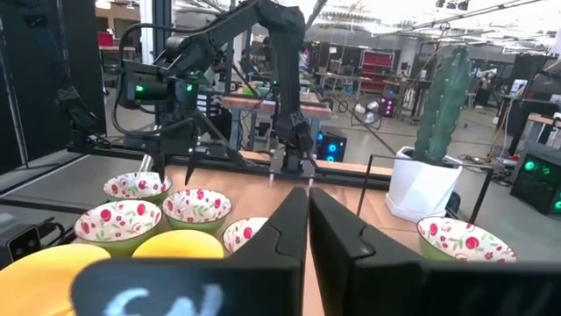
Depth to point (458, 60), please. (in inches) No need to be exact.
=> ~20in.
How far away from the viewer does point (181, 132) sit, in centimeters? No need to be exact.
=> ~50cm.
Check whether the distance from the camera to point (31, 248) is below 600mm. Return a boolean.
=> True
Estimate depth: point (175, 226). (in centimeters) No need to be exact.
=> ~45cm.
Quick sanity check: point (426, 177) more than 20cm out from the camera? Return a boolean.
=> True
